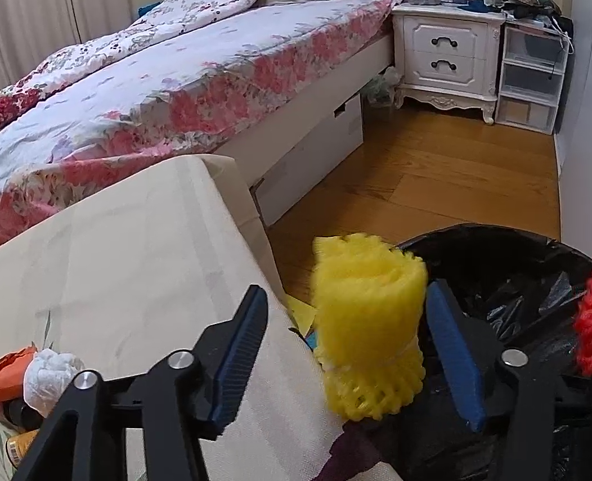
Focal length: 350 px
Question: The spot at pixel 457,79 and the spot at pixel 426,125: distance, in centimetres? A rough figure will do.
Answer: 28 cm

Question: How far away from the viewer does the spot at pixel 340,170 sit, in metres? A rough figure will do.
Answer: 1.35 m

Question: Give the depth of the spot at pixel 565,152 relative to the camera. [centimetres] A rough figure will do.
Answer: 105 cm

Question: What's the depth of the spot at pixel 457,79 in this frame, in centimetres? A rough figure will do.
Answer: 138 cm

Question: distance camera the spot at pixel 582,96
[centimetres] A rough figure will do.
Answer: 86 cm

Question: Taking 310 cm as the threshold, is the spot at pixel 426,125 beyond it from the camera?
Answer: no

